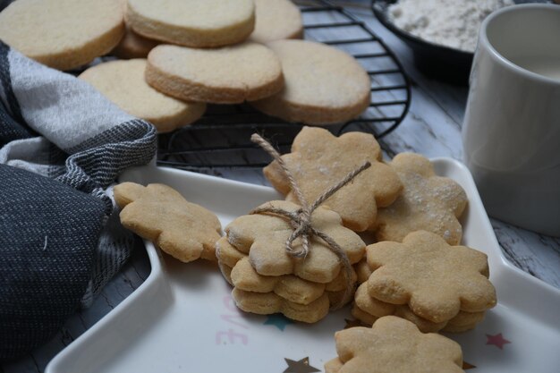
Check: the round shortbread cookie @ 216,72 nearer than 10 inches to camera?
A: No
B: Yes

A

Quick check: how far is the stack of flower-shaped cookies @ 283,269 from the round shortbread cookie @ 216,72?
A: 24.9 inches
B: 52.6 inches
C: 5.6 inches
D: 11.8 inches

C

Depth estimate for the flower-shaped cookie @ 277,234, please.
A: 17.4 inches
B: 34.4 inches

A

